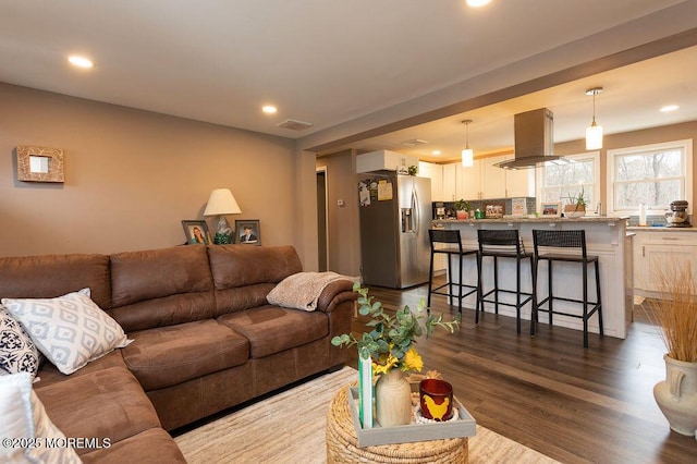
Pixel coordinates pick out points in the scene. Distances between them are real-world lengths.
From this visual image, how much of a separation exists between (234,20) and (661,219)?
6.04 metres

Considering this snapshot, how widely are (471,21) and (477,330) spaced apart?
266 centimetres

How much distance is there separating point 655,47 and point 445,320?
2766mm

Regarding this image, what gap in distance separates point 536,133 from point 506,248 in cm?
141

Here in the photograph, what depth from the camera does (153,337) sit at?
212cm

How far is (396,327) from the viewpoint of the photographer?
1.30 metres

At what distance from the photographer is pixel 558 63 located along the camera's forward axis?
7.95ft

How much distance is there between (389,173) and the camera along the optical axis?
576 centimetres

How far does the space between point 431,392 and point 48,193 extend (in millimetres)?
3558

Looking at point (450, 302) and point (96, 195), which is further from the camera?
point (450, 302)

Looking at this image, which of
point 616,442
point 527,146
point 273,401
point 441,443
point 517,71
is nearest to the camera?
point 441,443

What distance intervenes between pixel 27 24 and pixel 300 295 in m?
2.40

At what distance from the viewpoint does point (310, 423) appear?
6.42ft

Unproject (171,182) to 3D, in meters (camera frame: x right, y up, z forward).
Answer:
(-1.93, 0.54, 3.71)

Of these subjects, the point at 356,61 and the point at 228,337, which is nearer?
the point at 228,337

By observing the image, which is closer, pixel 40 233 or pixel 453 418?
pixel 453 418

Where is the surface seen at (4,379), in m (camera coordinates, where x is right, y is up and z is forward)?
(-0.64, -0.27, 0.63)

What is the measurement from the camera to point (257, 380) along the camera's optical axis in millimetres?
2170

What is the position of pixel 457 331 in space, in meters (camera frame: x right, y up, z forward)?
(1.08, -0.98, 3.35)

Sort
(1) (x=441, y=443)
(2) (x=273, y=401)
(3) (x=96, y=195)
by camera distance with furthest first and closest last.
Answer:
(3) (x=96, y=195)
(2) (x=273, y=401)
(1) (x=441, y=443)

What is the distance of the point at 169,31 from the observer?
211cm

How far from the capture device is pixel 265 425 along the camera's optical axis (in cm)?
195

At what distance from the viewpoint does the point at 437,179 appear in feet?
22.3
